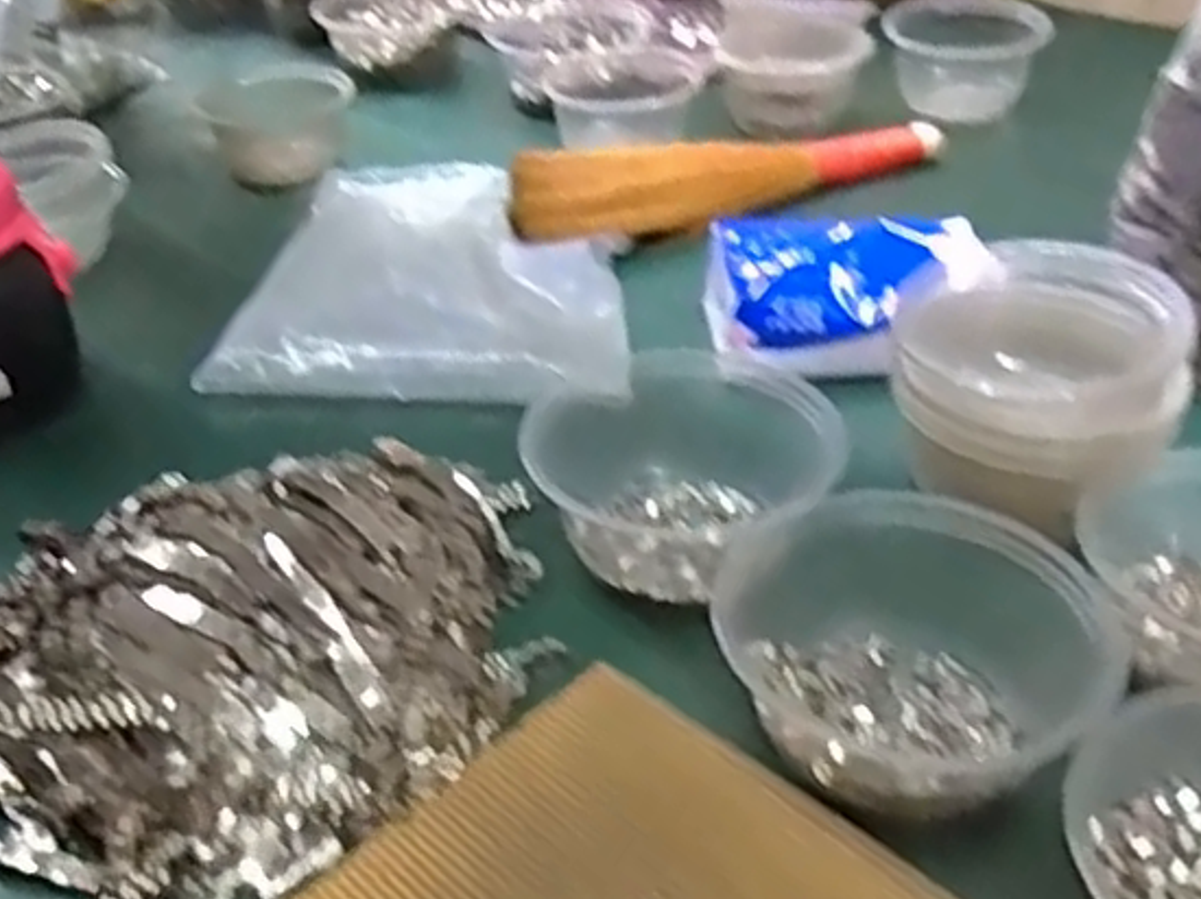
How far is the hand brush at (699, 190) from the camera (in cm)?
82.8
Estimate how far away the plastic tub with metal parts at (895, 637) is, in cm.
47.1
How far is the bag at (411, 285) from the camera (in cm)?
76.5
